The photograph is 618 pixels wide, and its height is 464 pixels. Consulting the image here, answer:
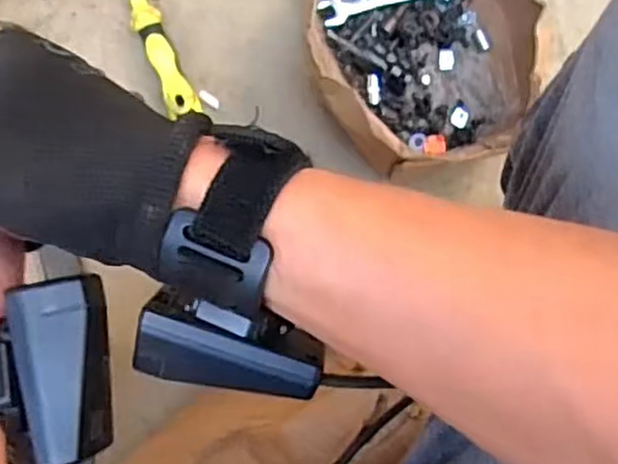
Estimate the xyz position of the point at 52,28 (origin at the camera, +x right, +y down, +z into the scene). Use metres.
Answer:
(-0.221, -0.174, 0.618)

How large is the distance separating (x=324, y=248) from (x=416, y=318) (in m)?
0.033

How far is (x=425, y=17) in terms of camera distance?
0.618 metres

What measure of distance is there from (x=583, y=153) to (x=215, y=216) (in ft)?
0.443

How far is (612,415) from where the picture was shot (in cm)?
17.6

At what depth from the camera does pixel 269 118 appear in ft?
2.067

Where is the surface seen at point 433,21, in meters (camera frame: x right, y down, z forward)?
(0.106, -0.180, 0.619)

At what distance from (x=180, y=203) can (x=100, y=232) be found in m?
0.030

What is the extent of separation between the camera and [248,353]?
262mm

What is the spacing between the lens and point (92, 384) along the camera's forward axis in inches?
10.88

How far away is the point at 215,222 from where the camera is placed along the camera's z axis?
22.1 cm

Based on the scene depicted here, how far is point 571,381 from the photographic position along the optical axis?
18.1cm

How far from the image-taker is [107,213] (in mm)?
228

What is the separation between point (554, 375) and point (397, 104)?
1.532 feet

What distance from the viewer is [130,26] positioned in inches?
23.81

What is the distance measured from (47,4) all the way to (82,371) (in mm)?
447

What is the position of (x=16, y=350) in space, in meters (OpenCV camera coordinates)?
(-0.109, 0.044, 0.267)
